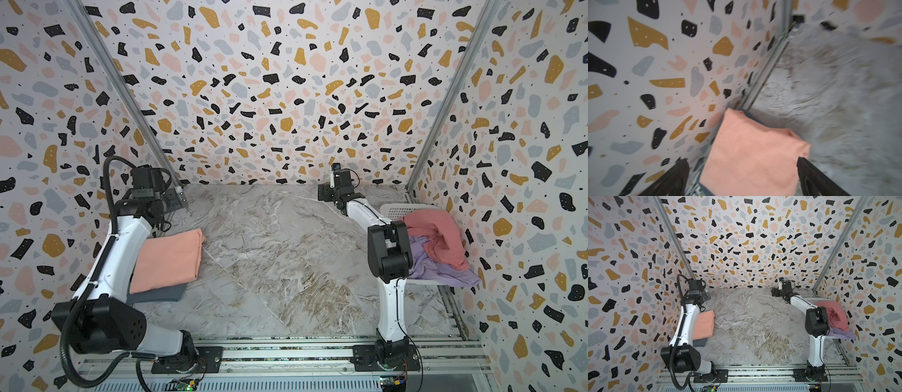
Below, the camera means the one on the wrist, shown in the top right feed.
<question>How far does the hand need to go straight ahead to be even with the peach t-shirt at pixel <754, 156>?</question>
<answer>About 12.4 centimetres, forward only.</answer>
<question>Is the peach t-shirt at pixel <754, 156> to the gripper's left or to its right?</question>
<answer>Right for the peach t-shirt at pixel <754, 156>.</answer>
